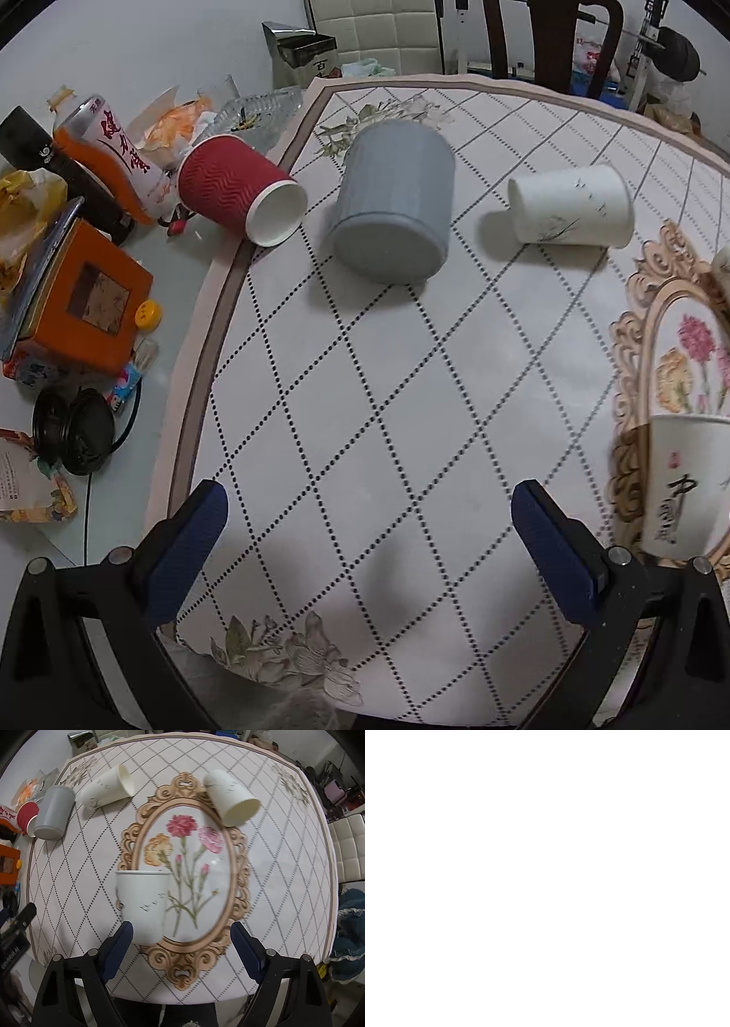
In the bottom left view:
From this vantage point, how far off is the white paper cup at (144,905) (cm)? roughly 14.4cm
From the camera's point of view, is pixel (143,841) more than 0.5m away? no
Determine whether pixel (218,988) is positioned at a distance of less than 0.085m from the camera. no
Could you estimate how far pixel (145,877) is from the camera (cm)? roughly 14.0cm
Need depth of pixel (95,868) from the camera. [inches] roughly 8.1in
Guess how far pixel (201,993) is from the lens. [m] roughly 0.195m
